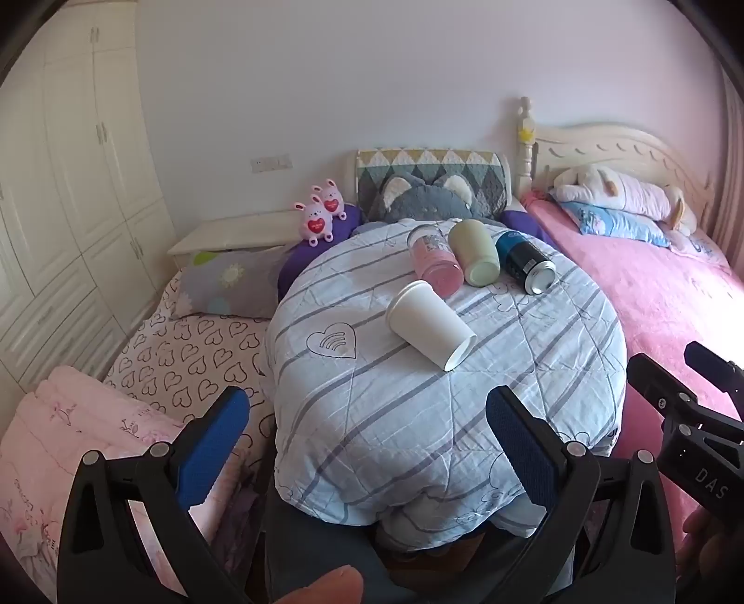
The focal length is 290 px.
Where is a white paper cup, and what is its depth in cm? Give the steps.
Pixel: (417, 315)
Edges: (397, 294), (463, 359)
Size in the image = √((463 − 397)² + (359 − 294)²) = 93 px
Real size ≈ 10.5 cm
Distance from the camera = focal length × real size / size in the image = 290 × 10.5 / 93 = 32.7 cm
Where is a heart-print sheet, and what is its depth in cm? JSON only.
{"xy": [176, 368], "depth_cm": 92.1}
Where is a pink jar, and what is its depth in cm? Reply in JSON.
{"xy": [435, 263], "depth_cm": 38.7}
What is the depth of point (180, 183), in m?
1.524
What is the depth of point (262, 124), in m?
1.248
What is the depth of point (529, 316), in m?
0.365
